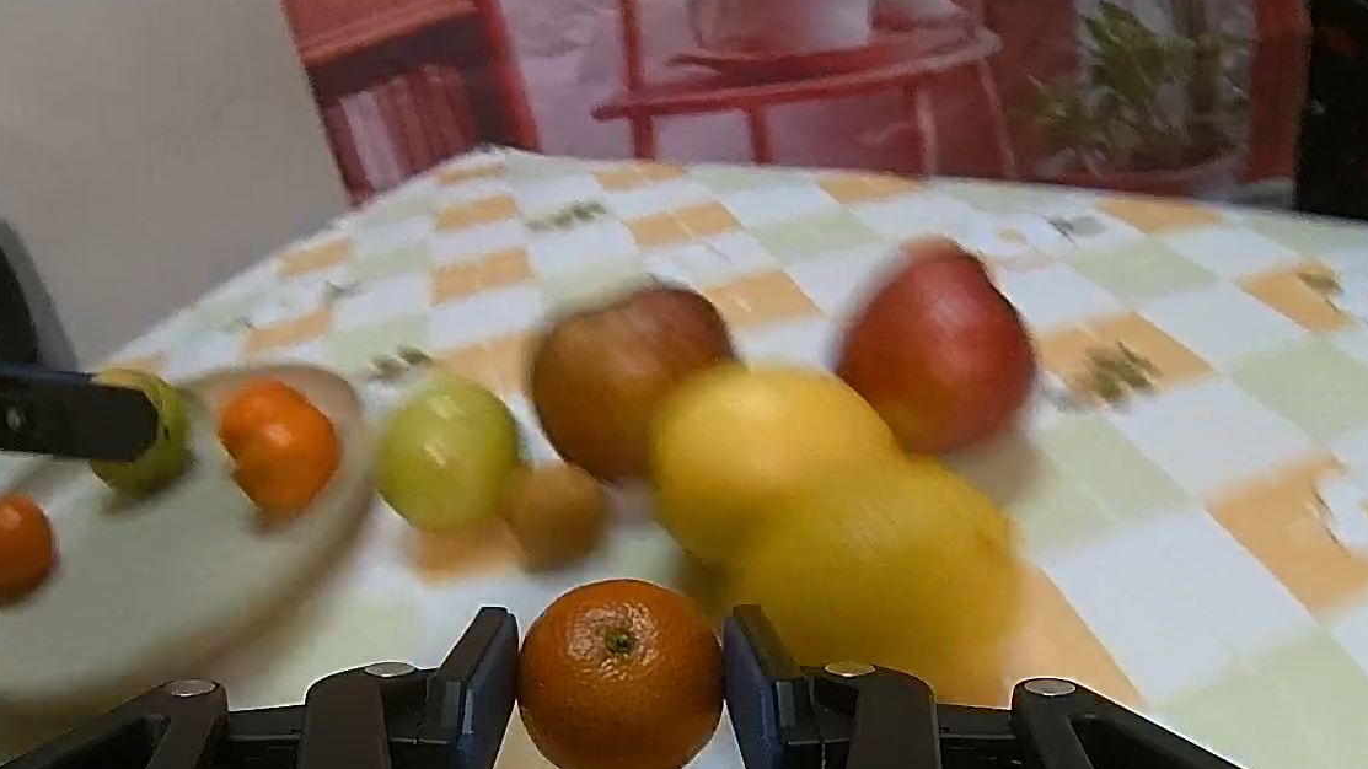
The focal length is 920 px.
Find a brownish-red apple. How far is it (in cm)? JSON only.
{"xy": [629, 376], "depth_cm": 26.2}
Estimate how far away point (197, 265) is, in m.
1.243
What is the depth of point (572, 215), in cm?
53.7
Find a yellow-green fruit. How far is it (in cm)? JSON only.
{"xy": [449, 453], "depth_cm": 27.0}
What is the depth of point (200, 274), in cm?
124.9
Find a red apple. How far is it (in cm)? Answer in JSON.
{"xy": [940, 343], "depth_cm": 23.5}
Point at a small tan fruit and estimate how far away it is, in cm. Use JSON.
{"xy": [553, 511], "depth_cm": 26.2}
